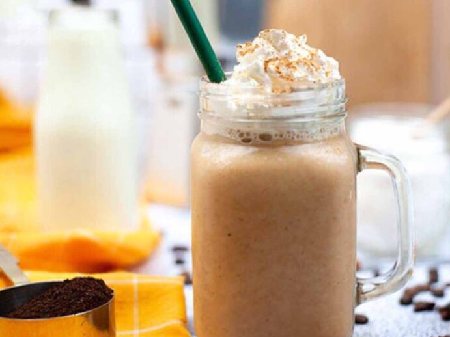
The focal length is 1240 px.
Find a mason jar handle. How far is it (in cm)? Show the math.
Pixel: (402, 229)
Edges: (390, 157), (390, 293)
Apparent size = 293 − 157 = 136 px
Physical size ≈ 6.7 cm
Depth = focal length × physical size ÷ apparent size = 1240 × 6.7 ÷ 136 = 61.1 cm
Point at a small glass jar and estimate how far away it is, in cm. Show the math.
Pixel: (421, 169)
Edges: (404, 103), (419, 257)
Apparent size = √((419 − 404)² + (257 − 103)²) = 155 px
Physical size ≈ 9.9 cm
Depth = focal length × physical size ÷ apparent size = 1240 × 9.9 ÷ 155 = 79.2 cm
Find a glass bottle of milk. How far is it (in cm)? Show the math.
Pixel: (86, 126)
Edges: (80, 6), (90, 228)
Apparent size = √((90 − 80)² + (228 − 6)²) = 222 px
Physical size ≈ 14.5 cm
Depth = focal length × physical size ÷ apparent size = 1240 × 14.5 ÷ 222 = 81.0 cm
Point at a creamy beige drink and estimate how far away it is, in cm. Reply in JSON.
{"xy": [279, 209], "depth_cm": 56.2}
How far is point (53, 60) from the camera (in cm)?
80.1
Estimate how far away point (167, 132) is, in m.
0.941
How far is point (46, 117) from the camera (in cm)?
80.1
